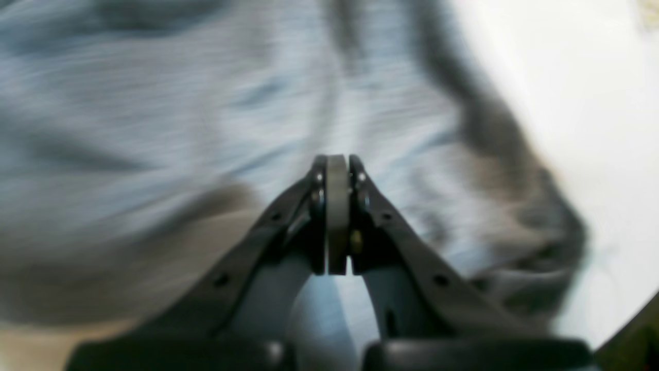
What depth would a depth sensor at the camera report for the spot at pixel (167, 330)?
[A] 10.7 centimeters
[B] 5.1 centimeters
[B]
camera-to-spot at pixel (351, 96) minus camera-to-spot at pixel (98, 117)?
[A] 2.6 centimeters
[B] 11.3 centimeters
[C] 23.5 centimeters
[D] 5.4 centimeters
[D]
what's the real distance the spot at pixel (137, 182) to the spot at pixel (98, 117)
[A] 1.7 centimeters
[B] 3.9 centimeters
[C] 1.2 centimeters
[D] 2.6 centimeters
[B]
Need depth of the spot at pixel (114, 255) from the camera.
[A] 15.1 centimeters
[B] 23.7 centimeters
[A]
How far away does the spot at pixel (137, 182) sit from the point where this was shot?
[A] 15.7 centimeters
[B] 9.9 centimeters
[A]
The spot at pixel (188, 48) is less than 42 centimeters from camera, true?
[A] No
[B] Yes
[B]
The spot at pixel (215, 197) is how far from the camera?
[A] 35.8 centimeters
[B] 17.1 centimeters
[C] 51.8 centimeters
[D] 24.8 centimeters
[B]
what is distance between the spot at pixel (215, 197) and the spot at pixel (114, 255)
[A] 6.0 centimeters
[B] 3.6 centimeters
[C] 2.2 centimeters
[A]
